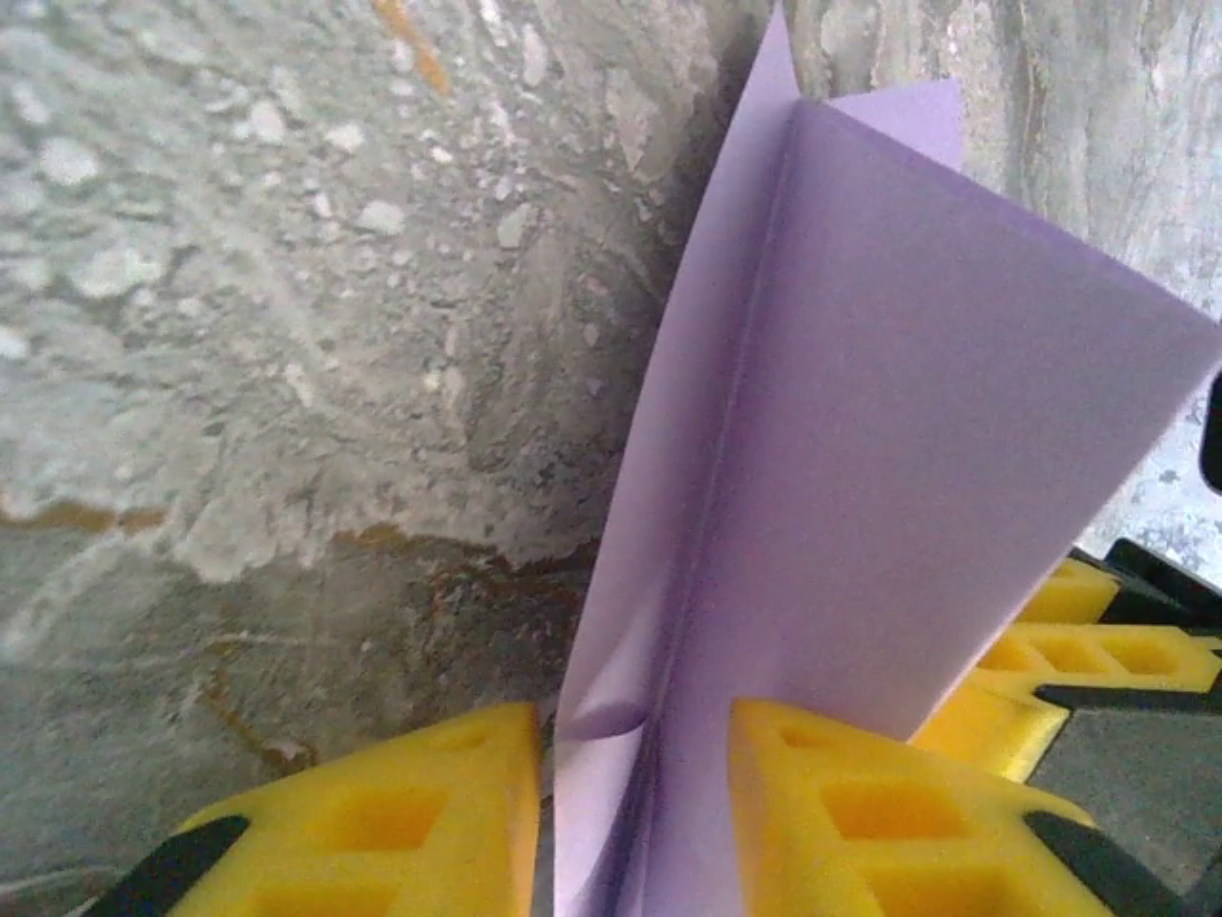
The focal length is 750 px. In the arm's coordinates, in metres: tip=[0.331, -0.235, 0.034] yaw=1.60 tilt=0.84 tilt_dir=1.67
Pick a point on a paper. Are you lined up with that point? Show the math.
Paper: pixel (905, 383)
Spot straight below the gripper: (527, 673)
Gap right in the picture ≈ 0.023 m
Gap up in the picture ≈ 0.044 m
Picture right, in the arm's axes = (cos(yaw), sin(yaw)) = (cos(1.60), sin(1.60)) = (-0.029, 1.000)
Picture up, in the arm's axes = (-sin(yaw), cos(yaw)) = (-1.000, -0.029)
Move = gap right * picture right + gap up * picture up = 0.023 * (-0.029, 1.000) + 0.044 * (-1.000, -0.029) = (-0.045, 0.022) m
Goal = tip + move = (0.331, -0.235) + (-0.045, 0.022) = (0.286, -0.213) m
Distance to move = sqrt((-0.045)^2 + 0.022^2) = 0.050 m
Lined up (within 0.02 m)? 0.050 >= 0.02, so no
